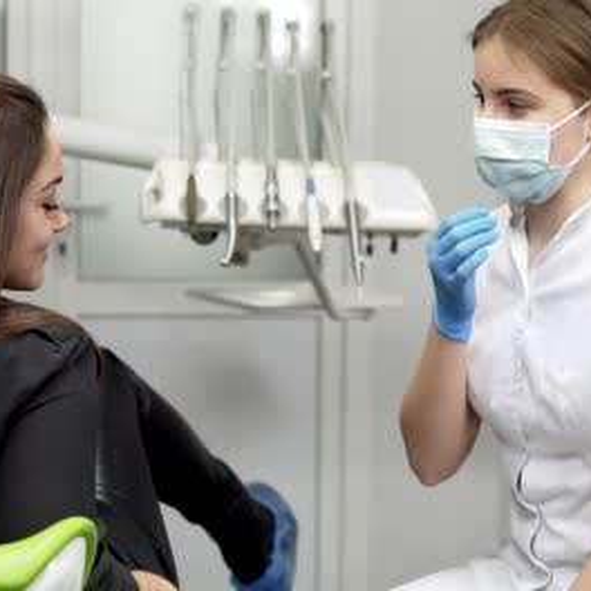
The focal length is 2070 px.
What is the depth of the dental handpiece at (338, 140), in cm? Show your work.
Opposite edges: (320, 26), (359, 293)
True span ~ 38.0 cm
Span in pixels = sqrt((359 - 320)**2 + (293 - 26)**2) = 270 px
Distance = focal length * true span / span in pixels = 2070 * 38.0 / 270 = 291.3 cm
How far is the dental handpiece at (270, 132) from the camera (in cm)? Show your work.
Opposite edges: (266, 8), (273, 229)
True span ~ 29.2 cm
Span in pixels = sqrt((273 - 266)**2 + (229 - 8)**2) = 221 px
Distance = focal length * true span / span in pixels = 2070 * 29.2 / 221 = 273.5 cm
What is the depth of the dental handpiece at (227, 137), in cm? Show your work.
Opposite edges: (224, 8), (229, 266)
True span ~ 39.2 cm
Span in pixels = sqrt((229 - 224)**2 + (266 - 8)**2) = 258 px
Distance = focal length * true span / span in pixels = 2070 * 39.2 / 258 = 314.5 cm
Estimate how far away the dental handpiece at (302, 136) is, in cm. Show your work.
Opposite edges: (291, 20), (317, 253)
True span ~ 31.6 cm
Span in pixels = sqrt((317 - 291)**2 + (253 - 20)**2) = 234 px
Distance = focal length * true span / span in pixels = 2070 * 31.6 / 234 = 279.5 cm
